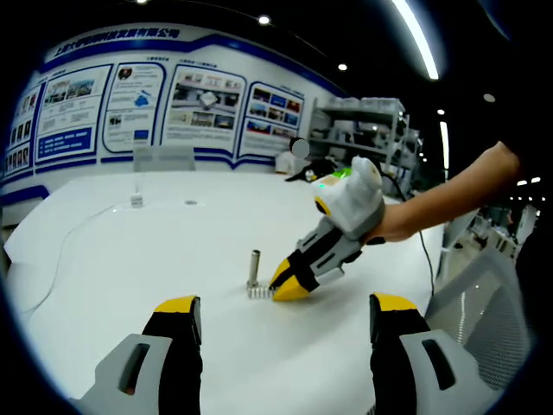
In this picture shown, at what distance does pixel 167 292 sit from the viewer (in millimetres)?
192

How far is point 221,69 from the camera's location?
166.8 cm

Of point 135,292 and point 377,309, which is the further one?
point 135,292

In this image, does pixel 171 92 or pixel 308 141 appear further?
pixel 308 141

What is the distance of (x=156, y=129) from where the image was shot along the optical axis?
5.078 ft

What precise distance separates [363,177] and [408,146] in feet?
10.585

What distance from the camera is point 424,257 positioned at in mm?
421

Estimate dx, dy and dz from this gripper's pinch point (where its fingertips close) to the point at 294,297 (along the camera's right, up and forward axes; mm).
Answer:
(12, -53, 104)

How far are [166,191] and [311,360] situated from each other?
2.157ft

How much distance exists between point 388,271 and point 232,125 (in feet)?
7.597

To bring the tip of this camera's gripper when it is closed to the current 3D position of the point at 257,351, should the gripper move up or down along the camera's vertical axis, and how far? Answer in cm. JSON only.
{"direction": "down", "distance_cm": 8.8}

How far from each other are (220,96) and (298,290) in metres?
2.345

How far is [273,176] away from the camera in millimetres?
1232

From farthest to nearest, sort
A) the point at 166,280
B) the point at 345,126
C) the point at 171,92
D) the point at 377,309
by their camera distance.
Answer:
the point at 345,126 → the point at 171,92 → the point at 166,280 → the point at 377,309

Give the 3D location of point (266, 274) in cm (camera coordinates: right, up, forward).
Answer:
(-2.5, -10.0, 28.2)

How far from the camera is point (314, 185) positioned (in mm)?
210

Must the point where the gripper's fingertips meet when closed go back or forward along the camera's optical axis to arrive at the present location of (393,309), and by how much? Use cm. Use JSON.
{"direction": "back", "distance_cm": 3.8}

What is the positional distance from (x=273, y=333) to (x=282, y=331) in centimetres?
1.1

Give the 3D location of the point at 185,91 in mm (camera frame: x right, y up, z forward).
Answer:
(-1109, 1384, 1549)

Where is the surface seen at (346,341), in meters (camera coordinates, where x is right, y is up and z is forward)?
(0.078, -0.157, 0.171)

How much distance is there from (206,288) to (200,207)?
12.70 inches

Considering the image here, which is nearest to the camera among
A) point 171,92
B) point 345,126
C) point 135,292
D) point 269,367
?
point 269,367

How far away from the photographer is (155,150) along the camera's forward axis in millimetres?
867

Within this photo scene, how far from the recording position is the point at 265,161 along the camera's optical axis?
2611mm

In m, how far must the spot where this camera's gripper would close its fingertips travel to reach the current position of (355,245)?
0.111

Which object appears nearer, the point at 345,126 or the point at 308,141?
the point at 308,141

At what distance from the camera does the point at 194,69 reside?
147.9 centimetres
